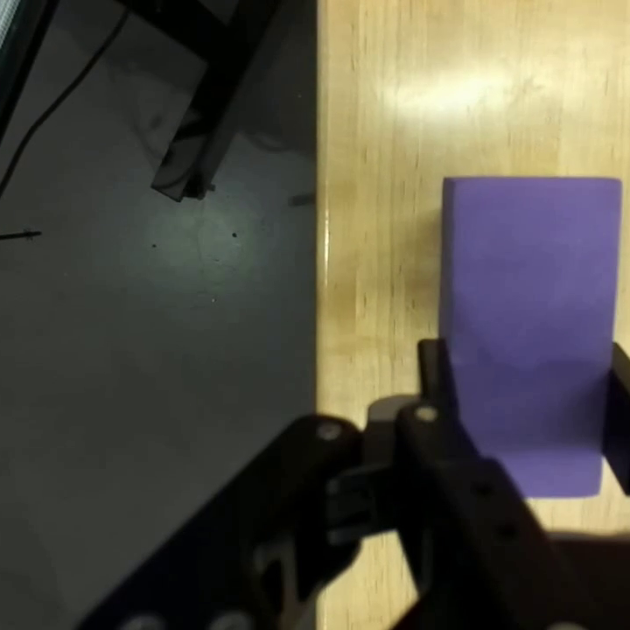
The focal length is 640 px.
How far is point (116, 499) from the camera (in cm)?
142.2
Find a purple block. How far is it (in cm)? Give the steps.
Location: (534, 280)
Edge pixels: (440, 333), (612, 340)
Size in pixels = √((612 - 440)² + (340 - 333)²) = 172 px
Actual size ≈ 4.0 cm
Distance = focal length × actual size / size in pixels = 640 × 4.0 / 172 = 14.9 cm
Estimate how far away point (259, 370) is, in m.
1.38
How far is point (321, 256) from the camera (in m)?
0.35
